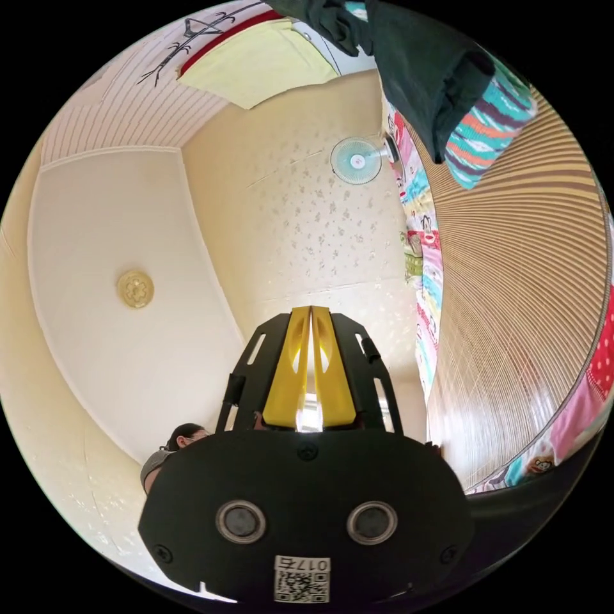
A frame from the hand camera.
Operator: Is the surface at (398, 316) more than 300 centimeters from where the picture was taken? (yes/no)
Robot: no
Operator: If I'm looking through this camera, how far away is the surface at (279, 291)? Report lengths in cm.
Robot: 203.0 centimeters
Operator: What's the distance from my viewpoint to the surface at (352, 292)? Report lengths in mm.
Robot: 1678 millimeters
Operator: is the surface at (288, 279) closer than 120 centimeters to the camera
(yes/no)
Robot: no
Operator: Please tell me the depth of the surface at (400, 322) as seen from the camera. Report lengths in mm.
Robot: 1612 millimeters
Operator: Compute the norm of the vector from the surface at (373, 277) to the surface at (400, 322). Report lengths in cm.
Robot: 52.2 centimeters
